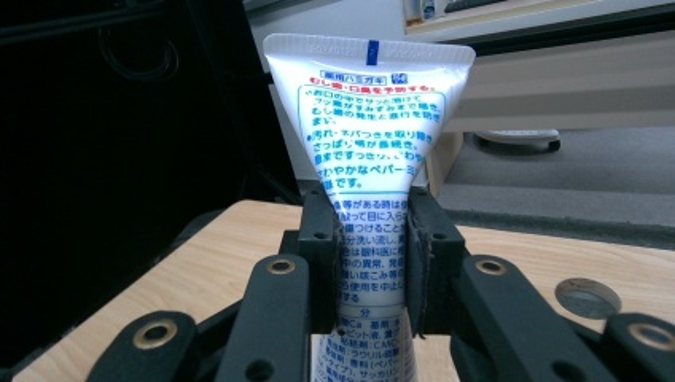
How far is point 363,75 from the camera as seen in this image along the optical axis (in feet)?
0.367

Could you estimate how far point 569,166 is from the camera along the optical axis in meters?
1.546

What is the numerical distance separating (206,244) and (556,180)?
1481 millimetres

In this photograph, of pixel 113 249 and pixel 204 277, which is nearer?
pixel 204 277

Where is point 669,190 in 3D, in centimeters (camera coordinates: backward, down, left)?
(-126.6, -0.2, -122.3)

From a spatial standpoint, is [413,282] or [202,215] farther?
[202,215]

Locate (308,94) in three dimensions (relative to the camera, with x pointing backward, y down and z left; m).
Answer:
(-0.111, -0.031, 0.009)

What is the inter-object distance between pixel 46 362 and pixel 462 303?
535mm

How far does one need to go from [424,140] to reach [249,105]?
1.428 meters

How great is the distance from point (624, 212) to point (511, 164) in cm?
52.5

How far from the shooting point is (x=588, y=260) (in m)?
0.352

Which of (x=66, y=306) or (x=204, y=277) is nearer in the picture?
(x=204, y=277)

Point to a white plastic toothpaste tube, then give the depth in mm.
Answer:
(371, 167), 95 mm

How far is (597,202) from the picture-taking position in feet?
4.248

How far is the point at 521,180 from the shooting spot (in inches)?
60.63

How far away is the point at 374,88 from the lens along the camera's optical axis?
10.8cm

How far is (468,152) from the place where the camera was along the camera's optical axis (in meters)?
1.879

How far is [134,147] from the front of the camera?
123.9cm
